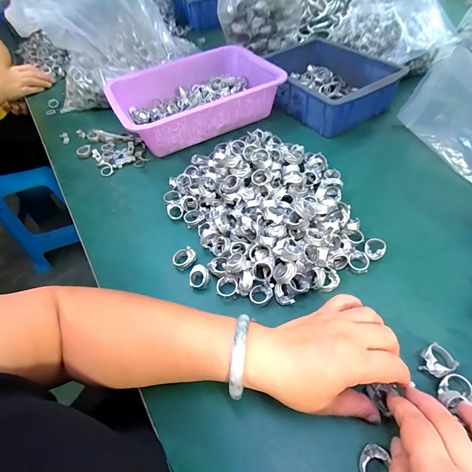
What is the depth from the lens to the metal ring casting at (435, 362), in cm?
27.2
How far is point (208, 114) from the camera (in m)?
0.541
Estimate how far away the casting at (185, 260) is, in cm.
37.6
